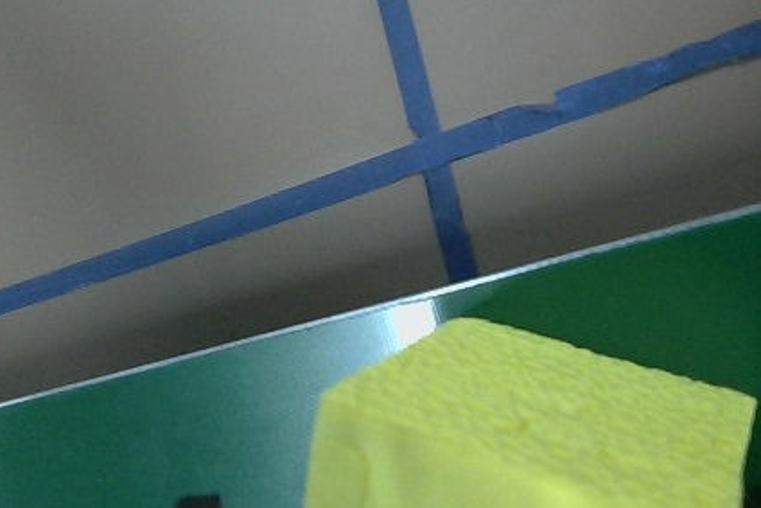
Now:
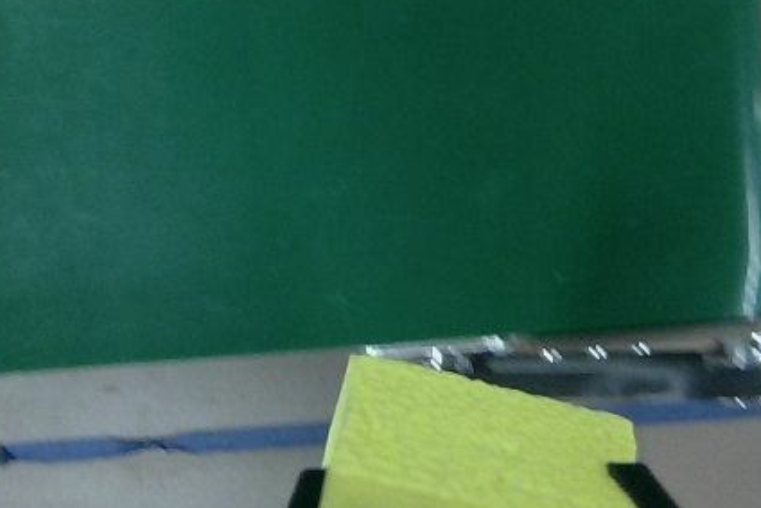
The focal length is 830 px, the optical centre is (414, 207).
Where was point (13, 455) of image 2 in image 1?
out of view
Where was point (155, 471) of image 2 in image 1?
out of view
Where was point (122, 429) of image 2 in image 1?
out of view
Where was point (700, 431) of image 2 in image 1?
out of view
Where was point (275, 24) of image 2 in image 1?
out of view
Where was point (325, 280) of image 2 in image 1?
out of view
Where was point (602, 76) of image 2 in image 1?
out of view
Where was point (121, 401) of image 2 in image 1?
out of view
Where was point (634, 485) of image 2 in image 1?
on the gripper
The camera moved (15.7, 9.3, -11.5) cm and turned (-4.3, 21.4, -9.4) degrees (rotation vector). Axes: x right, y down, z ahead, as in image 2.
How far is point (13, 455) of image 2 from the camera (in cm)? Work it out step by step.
Same point in image 1: out of view, so can't triangulate
Depth ≈ 37.1 cm
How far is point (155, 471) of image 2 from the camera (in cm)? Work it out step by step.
Same point in image 1: out of view, so can't triangulate
Depth ≈ 36.5 cm
